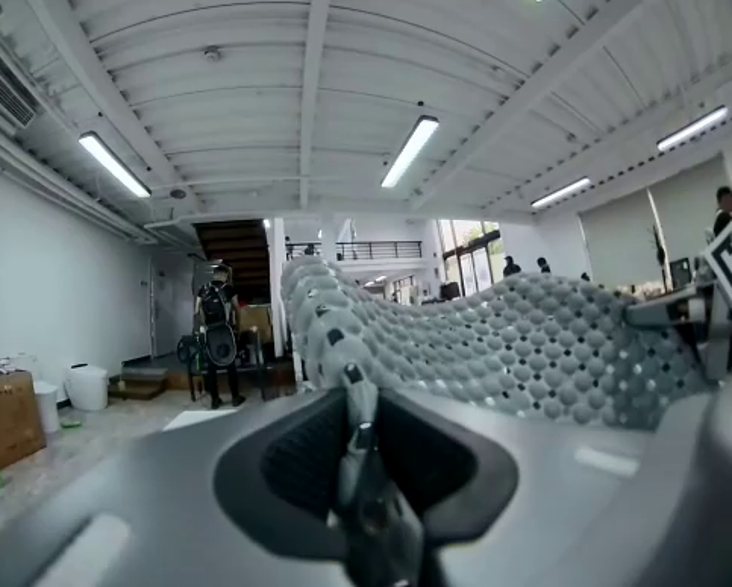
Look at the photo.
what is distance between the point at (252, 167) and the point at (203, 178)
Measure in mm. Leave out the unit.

699

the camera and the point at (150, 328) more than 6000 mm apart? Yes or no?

No.

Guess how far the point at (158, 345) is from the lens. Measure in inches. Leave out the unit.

137

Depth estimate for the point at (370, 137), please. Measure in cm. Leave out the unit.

218

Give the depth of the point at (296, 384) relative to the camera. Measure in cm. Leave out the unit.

299

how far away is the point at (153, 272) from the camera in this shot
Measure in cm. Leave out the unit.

339

